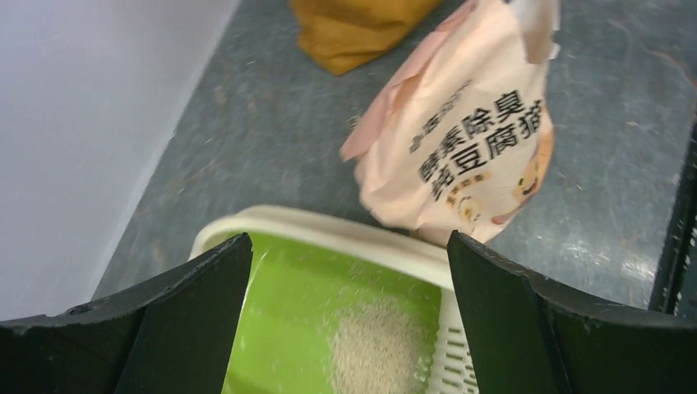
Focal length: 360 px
Along where the gripper points, the separation between its tips and the litter box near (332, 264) is 0.152 meters.
Centering the tool tip on the peach litter bag near (449, 143) calls for a sideways translation of 0.080 meters to the right.
Measured along the approach axis, the fingertips are short of the peach litter bag near (449, 143) by 0.138 meters.
To grasp the litter box, the jaws have to slide left.
